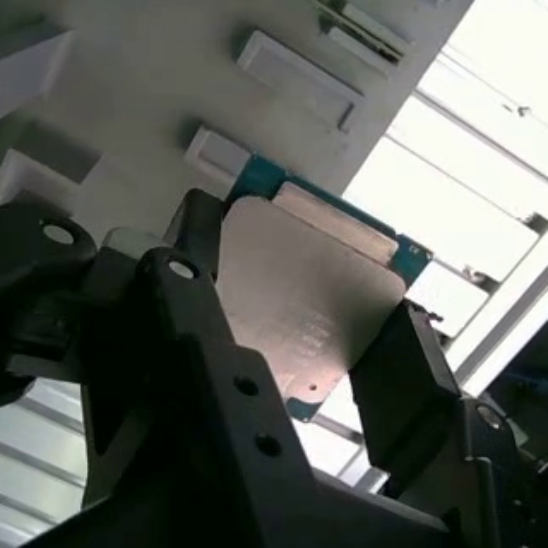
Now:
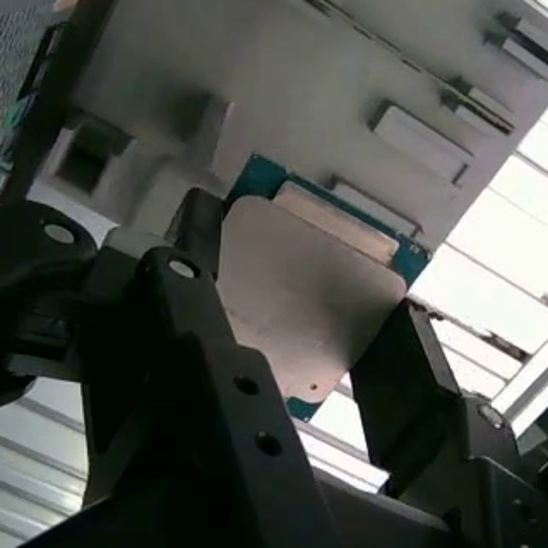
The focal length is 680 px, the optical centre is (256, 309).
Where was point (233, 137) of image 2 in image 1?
[77, 74]
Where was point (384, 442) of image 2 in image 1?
on the gripper
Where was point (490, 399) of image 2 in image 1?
hidden
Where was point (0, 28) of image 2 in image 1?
out of view
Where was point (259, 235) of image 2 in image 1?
moved
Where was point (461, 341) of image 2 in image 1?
hidden
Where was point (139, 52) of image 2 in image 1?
out of view
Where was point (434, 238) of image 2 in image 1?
hidden
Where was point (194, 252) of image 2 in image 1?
on the gripper
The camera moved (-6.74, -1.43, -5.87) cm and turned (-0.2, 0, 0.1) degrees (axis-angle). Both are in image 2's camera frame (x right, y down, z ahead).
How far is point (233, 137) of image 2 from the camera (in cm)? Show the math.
Same point in image 1: (77, 74)
Lens distortion: small
Corrected for the turn = (77, 74) rotated by (0.2, 0, -0.1) degrees = (76, 72)
Shift in x = 76 - 233 = -157 px
Pixels from centre = 76 - 256 = -180 px
Depth = (focal length × move right - pixels from centre × move ahead) / shift = (680 × (-6.74) - (-180) × (-5.87)) / (-157) = (-4583.2 - 1056.6) / (-157) = -5639.8 / (-157) = 35.9 cm
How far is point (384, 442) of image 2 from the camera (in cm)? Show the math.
Same point in image 1: it moves with the camera, so can't triangulate
Estimated depth ≈ 13.3 cm
